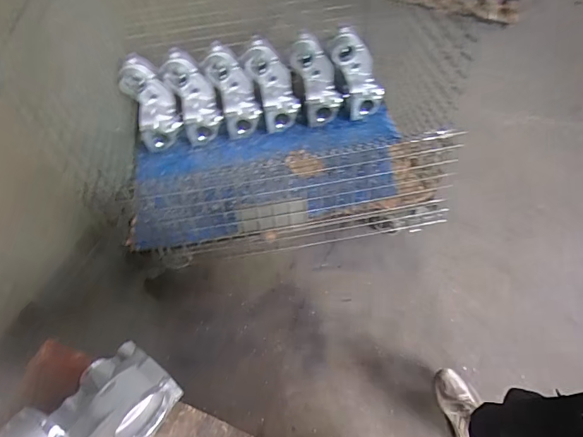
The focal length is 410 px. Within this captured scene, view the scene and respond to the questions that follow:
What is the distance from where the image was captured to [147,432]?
2.571ft

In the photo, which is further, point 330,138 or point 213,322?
point 330,138

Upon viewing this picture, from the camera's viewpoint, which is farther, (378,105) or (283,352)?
(378,105)

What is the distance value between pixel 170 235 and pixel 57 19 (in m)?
0.902

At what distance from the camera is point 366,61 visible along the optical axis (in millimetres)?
1790

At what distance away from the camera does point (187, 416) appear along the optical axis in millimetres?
851

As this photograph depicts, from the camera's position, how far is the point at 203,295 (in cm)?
157.8

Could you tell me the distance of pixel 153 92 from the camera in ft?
6.001

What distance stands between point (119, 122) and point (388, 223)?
1.225 metres

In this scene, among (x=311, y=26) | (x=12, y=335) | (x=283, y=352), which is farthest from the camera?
(x=311, y=26)

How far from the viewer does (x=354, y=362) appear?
1415mm

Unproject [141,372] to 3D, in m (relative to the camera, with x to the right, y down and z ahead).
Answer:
(-0.279, 0.288, 0.761)

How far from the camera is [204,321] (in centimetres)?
156.0

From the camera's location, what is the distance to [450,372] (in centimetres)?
123.9

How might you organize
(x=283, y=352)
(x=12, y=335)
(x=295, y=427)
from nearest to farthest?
(x=295, y=427), (x=283, y=352), (x=12, y=335)

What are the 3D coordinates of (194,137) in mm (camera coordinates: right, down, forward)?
(-427, -354, 1794)

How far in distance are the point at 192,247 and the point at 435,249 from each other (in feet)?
2.980

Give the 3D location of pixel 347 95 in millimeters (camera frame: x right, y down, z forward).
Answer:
(241, -536, 1772)

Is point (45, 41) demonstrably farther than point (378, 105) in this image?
No

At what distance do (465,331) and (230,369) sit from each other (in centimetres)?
84.8

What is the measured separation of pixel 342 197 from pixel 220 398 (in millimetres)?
804

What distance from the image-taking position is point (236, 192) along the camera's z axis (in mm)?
1313

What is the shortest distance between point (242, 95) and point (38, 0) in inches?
31.93
